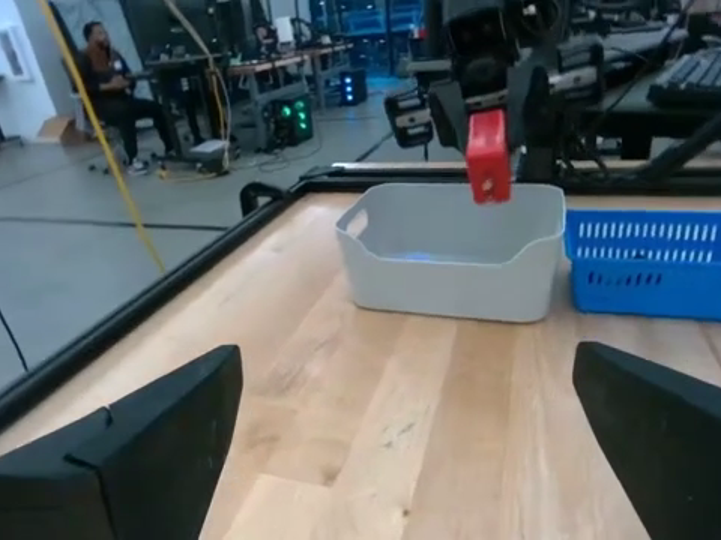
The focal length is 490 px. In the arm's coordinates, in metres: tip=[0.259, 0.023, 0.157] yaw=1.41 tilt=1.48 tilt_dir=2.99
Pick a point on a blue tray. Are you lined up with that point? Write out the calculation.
Blue tray: pixel (685, 264)
Going straight down, the gripper lands: below the picture
Error right in the picture ≈ 0.223 m
Error up in the picture ≈ 0.239 m
Picture right, in the arm's axes = (cos(yaw), sin(yaw)) = (cos(1.41), sin(1.41)) = (0.160, 0.987)
Picture up, in the arm's axes = (-sin(yaw), cos(yaw)) = (-0.987, 0.160)
Move = error right × picture right + error up × picture up = 0.223 × (0.160, 0.987) + 0.239 × (-0.987, 0.160) = (-0.200, 0.258) m
Goal = tip + move = (0.259, 0.023) + (-0.200, 0.258) = (0.059, 0.281) m
Distance to move = √((-0.200)² + 0.258²) = 0.326 m
Lined up (within 0.02 m)? 0.326 ≥ 0.02, so no
